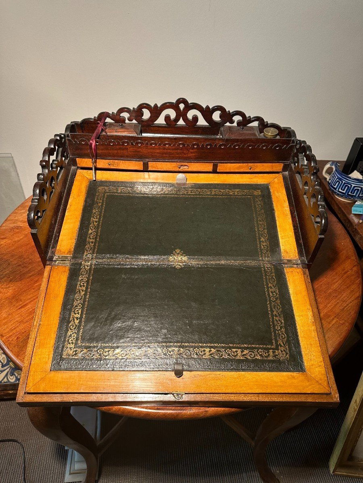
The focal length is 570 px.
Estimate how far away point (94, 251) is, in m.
1.038
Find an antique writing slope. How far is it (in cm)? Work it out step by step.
Pixel: (177, 263)
Edge pixels: (170, 403), (184, 101)
Span in the image = √((184 - 170)² + (403 - 101)²) = 302 px
Actual span ≈ 54.6 cm
Depth = focal length · actual span / span in the image = 570 · 54.6 / 302 = 103.1 cm
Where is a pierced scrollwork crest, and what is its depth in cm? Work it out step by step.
Pixel: (185, 118)
Edge pixels: (84, 119), (291, 131)
Span in the image = √((291 - 84)² + (131 - 119)²) = 207 px
Actual span ≈ 43.1 cm
Depth = focal length · actual span / span in the image = 570 · 43.1 / 207 = 118.7 cm
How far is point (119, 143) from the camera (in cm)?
115.1
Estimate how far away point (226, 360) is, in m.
0.923
